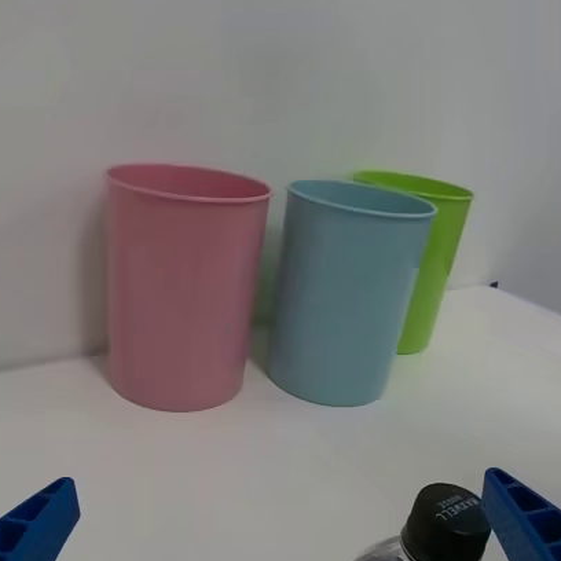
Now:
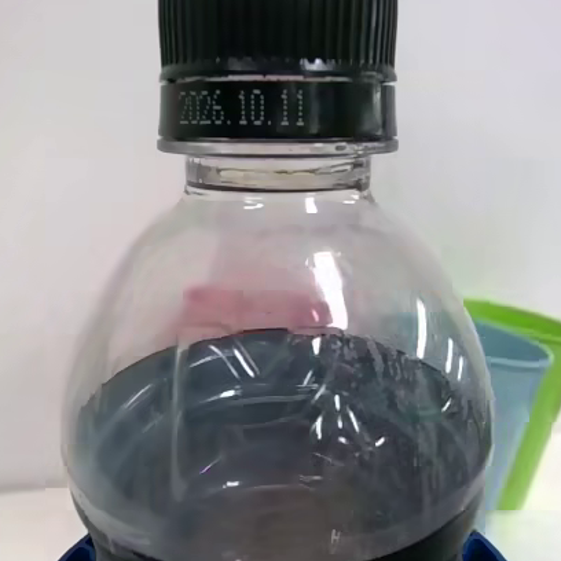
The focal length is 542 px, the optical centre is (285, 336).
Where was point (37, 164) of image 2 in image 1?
out of view
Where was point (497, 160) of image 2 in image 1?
[391, 31]
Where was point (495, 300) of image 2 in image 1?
[398, 170]
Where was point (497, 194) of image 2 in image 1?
[393, 66]
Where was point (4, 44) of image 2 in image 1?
out of view
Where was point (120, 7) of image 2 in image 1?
out of view
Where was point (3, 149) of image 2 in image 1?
out of view
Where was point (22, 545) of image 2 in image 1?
out of view
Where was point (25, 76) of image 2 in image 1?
out of view
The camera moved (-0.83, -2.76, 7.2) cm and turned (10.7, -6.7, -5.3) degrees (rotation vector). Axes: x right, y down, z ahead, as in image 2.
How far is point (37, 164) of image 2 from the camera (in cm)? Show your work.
In image 1: out of view, so can't triangulate
Estimated depth: about 43.4 cm
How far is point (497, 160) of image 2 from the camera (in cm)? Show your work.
In image 1: (391, 31)
Lens distortion: small
With the camera's turn undone = (391, 31) rotated by (-10.7, 6.7, 5.3) degrees = (470, 159)
Disparity in x = 470 - 497 = -27 px
Pixels from centre = 470 - 285 = 185 px
Depth = (focal length * move right - pixels from centre * move ahead) / disparity = (542 * (-0.83) - 185 * 7.2) / (-27) = (-449.86 - 1332) / (-27) = -1781.86 / (-27) = 66.0 cm
